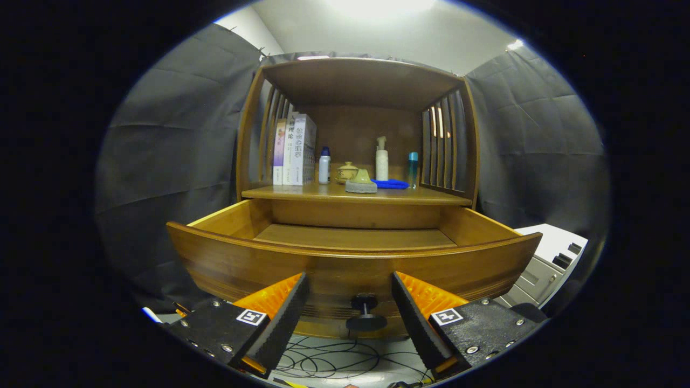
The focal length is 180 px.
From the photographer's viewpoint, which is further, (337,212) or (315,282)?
(337,212)

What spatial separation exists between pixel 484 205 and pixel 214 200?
1662mm

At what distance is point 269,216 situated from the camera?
45.6 centimetres

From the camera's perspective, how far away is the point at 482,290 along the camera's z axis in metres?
0.15

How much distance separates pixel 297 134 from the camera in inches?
18.66

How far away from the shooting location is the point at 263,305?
0.09 metres

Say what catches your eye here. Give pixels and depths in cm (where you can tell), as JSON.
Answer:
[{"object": "books", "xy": [295, 150], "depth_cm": 48.4}, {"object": "drawer", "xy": [345, 258], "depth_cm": 13.8}, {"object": "knob", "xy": [365, 311]}]

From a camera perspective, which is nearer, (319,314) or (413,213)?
(319,314)

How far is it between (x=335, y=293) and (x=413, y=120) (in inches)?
29.49

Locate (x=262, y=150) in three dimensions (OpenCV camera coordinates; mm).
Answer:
(-238, -161, 424)

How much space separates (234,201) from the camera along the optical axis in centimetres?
83.7

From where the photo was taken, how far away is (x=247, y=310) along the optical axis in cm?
6.6

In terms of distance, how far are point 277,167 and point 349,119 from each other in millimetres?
360

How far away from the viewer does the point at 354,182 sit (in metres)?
0.40

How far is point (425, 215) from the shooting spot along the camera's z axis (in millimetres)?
464

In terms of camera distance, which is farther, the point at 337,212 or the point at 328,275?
the point at 337,212

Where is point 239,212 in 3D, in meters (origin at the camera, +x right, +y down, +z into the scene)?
(-0.220, 0.026, 0.301)

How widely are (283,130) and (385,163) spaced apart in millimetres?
361
